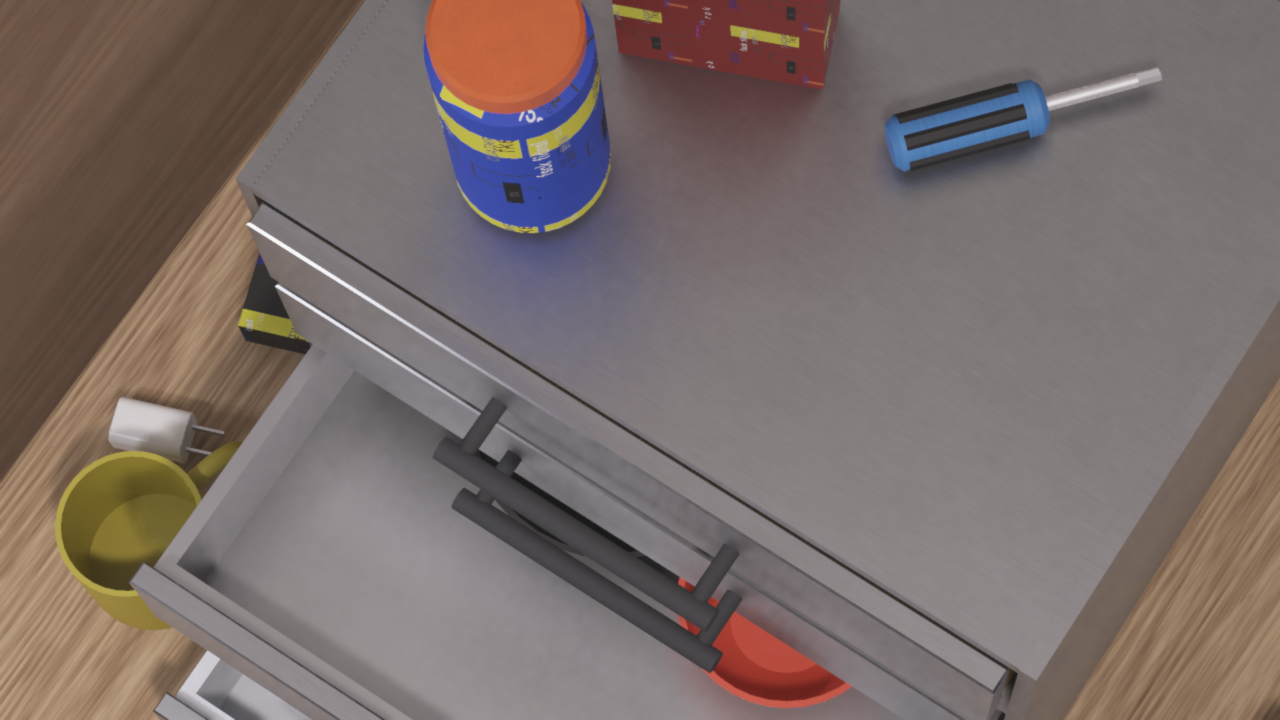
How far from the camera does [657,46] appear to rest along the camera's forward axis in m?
1.431

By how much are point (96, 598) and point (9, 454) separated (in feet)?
2.970

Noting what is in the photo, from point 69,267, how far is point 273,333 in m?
0.906

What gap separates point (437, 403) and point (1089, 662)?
1.220ft

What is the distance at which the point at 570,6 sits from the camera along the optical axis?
4.247 ft

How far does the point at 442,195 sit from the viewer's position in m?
1.432

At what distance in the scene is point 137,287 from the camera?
2694mm

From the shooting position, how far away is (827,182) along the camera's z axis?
1427 millimetres

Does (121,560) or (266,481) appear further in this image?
(121,560)

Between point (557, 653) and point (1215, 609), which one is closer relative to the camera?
point (557, 653)

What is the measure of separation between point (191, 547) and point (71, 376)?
43.70 inches

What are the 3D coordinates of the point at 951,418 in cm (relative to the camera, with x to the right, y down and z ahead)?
(12.6, 2.4, 139.5)

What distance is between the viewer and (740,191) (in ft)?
4.682

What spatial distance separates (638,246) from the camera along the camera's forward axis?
1.422m

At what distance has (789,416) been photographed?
1.398m

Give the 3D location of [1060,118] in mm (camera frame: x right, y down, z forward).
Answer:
(175, -101, 1431)

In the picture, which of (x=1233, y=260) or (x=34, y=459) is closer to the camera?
(x=1233, y=260)
